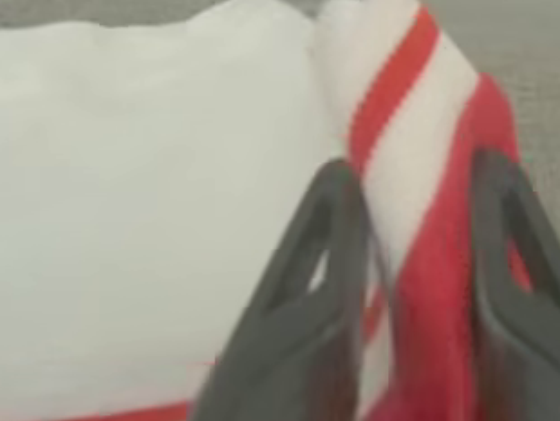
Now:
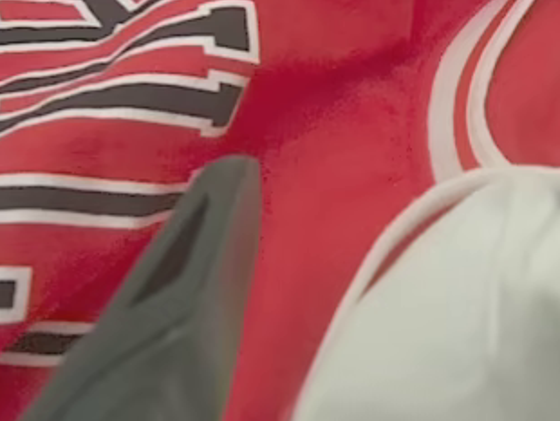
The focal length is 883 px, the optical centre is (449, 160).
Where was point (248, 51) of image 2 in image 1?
out of view
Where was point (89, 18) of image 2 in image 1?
out of view
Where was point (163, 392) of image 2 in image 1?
on the gripper
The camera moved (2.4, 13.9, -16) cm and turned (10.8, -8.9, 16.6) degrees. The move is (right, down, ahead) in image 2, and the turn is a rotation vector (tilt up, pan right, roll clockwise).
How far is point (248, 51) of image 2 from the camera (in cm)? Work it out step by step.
In image 1: out of view, so can't triangulate
Estimated depth: about 17.0 cm
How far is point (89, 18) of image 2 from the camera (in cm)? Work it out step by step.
In image 1: out of view, so can't triangulate
Estimated depth: about 18.8 cm
